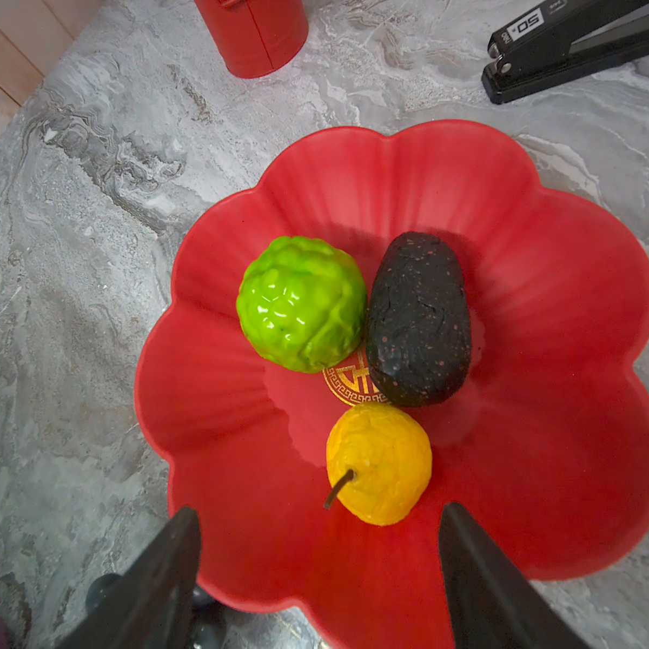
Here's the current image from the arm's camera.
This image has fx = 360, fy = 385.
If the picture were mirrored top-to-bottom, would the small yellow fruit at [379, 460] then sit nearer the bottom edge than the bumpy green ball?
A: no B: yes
A: no
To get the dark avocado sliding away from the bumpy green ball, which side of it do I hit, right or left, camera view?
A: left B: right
A: left
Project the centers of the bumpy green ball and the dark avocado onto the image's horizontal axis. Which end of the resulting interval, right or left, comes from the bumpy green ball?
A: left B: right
A: left
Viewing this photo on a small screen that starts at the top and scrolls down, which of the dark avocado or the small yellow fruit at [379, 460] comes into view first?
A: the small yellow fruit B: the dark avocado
B: the dark avocado
